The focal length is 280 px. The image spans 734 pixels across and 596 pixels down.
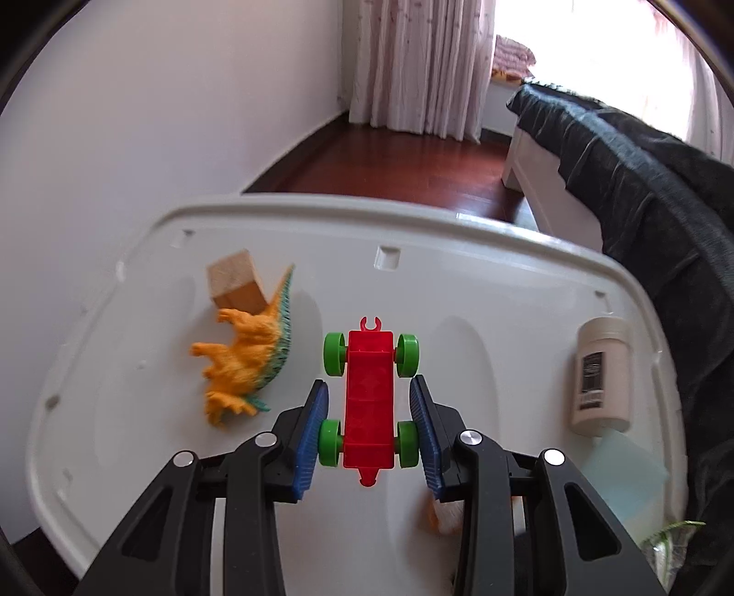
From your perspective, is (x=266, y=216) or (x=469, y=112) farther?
(x=469, y=112)

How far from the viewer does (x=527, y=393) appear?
0.167 meters

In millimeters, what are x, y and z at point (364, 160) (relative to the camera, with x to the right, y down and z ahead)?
(-25, -736, 1179)

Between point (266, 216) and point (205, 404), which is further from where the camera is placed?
point (266, 216)

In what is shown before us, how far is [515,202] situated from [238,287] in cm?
118.3

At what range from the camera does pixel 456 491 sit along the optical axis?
0.061 meters

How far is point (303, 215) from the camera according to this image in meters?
0.271

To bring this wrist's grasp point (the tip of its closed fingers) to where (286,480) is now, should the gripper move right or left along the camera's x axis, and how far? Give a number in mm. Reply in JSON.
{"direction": "left", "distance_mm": 23}

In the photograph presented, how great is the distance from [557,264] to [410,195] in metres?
0.858

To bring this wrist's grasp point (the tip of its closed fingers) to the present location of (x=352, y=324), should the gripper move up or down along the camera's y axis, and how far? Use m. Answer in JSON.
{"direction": "up", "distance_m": 0.032}

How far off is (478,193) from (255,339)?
45.13 inches

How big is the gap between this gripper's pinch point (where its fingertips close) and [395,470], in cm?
5.2

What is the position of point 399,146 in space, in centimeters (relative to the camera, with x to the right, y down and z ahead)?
(15.7, -91.0, 130.3)

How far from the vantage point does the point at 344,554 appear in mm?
110

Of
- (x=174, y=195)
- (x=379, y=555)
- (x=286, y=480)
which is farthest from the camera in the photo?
(x=174, y=195)

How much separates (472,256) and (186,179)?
28.15 inches

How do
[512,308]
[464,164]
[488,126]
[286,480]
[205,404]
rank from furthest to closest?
[488,126], [464,164], [512,308], [205,404], [286,480]

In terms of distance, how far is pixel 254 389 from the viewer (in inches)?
5.95

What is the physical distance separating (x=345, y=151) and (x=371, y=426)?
1454mm

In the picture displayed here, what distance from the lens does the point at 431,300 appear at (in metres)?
0.210

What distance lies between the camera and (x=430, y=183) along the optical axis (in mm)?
1059

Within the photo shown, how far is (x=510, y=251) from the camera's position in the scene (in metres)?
0.248

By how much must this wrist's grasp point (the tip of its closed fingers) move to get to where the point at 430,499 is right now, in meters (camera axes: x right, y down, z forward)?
(0.032, 0.064, 0.001)

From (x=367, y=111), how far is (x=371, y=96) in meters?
0.106

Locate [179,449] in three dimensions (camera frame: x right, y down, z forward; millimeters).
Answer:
(-122, 85, 137)

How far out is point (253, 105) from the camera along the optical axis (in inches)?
26.87

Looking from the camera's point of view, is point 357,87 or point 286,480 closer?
point 286,480
